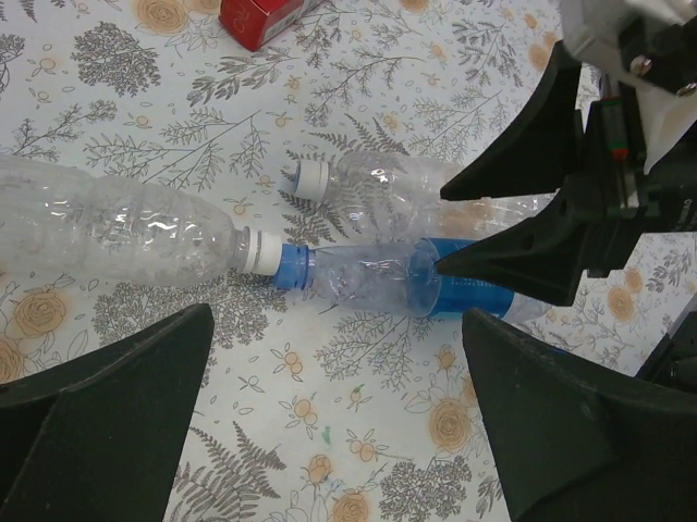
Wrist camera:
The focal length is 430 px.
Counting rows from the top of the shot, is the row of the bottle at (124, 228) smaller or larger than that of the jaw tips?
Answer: smaller
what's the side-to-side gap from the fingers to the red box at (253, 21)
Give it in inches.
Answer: 2.7 in to the left
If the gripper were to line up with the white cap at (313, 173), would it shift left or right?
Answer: left
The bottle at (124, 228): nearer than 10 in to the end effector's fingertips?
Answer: yep
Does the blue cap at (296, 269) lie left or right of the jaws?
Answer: left
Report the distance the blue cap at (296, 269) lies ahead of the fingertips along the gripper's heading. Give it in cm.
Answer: approx. 10.4 cm
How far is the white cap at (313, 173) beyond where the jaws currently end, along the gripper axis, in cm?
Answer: approx. 17.5 cm
